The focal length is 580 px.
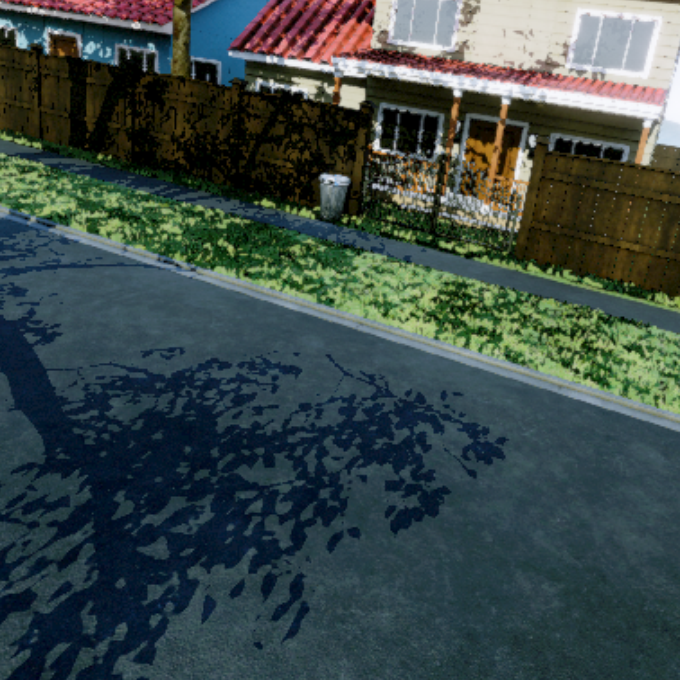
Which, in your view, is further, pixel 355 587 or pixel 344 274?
pixel 344 274

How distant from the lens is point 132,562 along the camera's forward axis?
164 inches

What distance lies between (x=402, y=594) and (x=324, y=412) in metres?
2.22

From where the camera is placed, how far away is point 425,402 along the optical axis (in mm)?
6266

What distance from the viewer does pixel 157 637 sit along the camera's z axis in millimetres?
3694

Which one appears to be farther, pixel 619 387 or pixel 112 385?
pixel 619 387

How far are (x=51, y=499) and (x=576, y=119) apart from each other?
44.2 ft

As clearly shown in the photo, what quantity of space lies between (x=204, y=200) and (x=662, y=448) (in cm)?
1069

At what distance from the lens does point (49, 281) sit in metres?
8.35

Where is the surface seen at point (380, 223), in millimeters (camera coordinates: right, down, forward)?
(912, -2570, 12444)

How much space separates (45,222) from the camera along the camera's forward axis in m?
10.7

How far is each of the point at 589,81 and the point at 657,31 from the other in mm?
1887

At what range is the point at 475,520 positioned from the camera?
15.3ft

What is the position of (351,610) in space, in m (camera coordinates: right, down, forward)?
(0.11, 1.67, 3.88)

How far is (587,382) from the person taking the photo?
22.6ft

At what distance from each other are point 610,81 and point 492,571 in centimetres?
1272

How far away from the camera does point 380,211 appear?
13.5 metres

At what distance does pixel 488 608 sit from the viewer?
3.92m

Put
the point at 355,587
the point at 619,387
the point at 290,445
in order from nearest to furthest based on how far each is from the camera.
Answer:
1. the point at 355,587
2. the point at 290,445
3. the point at 619,387

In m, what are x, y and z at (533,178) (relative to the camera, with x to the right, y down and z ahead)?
(3.79, -3.16, 10.58)

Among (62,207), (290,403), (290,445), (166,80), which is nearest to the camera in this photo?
(290,445)

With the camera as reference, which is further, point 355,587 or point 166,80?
point 166,80

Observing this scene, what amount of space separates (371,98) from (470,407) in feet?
40.5
